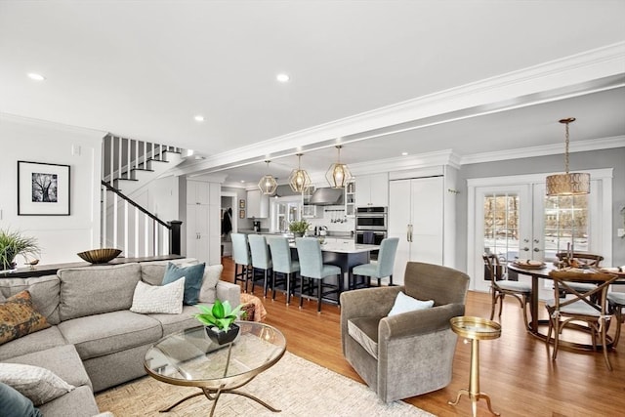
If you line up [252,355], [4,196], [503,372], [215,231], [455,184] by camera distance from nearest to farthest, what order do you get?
[252,355], [503,372], [4,196], [455,184], [215,231]

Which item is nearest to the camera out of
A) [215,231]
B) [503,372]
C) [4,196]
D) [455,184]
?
[503,372]

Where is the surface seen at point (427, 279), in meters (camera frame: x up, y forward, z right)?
(-0.64, 2.80, 1.02)

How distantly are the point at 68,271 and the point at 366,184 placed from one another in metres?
5.29

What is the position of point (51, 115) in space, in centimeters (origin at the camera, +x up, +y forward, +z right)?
(113, 384, -319)

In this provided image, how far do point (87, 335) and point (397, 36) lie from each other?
3111 mm

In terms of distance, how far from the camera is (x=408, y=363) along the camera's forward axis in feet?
7.47

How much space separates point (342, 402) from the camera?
7.54 feet

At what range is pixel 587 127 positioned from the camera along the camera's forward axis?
13.2 ft

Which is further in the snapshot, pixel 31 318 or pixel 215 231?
pixel 215 231

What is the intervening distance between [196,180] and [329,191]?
10.6ft

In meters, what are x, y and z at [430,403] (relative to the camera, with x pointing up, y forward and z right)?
(-1.43, 2.31, 0.86)

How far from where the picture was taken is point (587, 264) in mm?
4195

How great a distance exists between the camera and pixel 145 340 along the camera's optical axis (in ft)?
8.45

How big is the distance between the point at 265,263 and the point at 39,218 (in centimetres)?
309

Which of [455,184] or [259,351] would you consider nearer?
[259,351]

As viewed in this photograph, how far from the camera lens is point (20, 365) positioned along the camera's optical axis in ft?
4.90

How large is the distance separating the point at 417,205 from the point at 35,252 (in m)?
5.87

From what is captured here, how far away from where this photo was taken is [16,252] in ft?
9.56

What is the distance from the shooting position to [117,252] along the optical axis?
3.46 meters

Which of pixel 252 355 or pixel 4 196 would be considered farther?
pixel 4 196

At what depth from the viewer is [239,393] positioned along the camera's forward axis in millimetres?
2303

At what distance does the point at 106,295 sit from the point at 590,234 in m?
6.43
